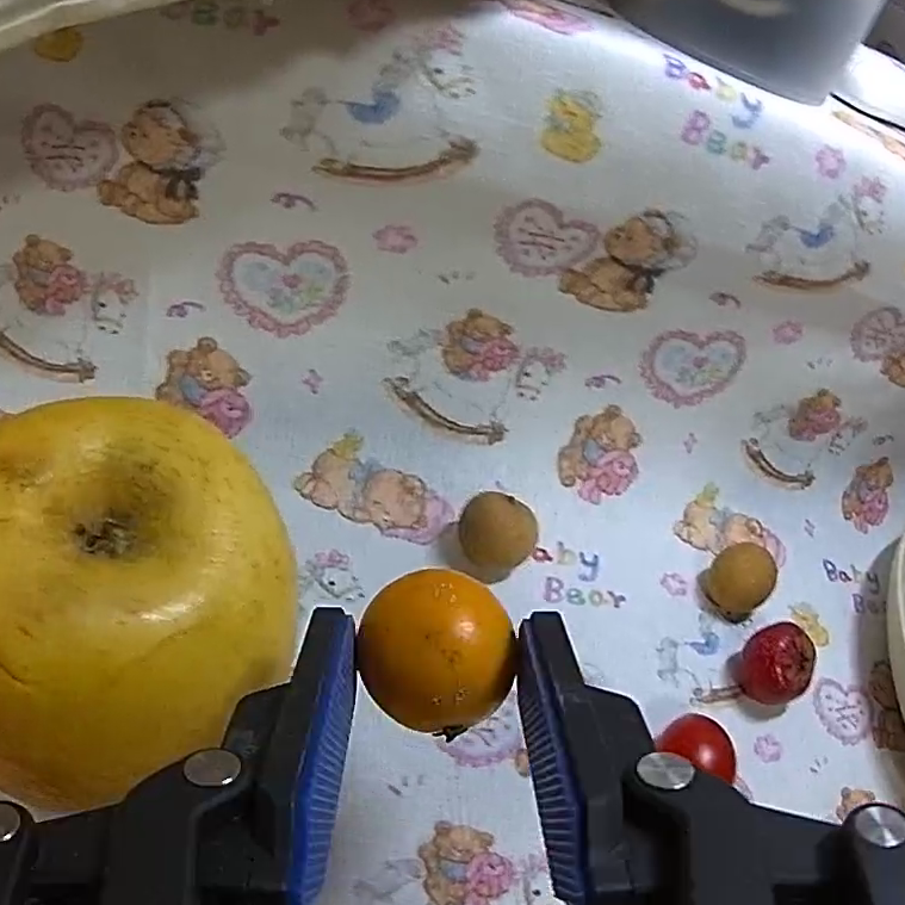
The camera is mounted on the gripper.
> Which direction, right or left, in the image should the dark red fruit located at x=779, y=659 be carried to place it onto the large yellow fruit located at x=97, y=584?
[1] left
[2] right
[1] left
> If someone denied that the dark red fruit located at x=779, y=659 is nearer the camera than the orange located at x=434, y=633, would they be right or wrong?
[1] wrong
[2] right
[2] right
> In a left-to-right scan of the image, is the dark red fruit located at x=779, y=659 met after or before the midpoint?
[1] after
[2] before
[1] after
> If the large yellow fruit located at x=97, y=584 were pushed sideways until it fit snugly against the red cherry tomato located at x=693, y=736, which way would it travel in the photo, left or right?
[1] right
[2] left
[1] right
> If the red cherry tomato located at x=693, y=736 were moved halfway toward the orange located at x=434, y=633, would it then be left of the orange located at x=434, y=633 in the camera's view?
[1] no
[2] yes
[1] no
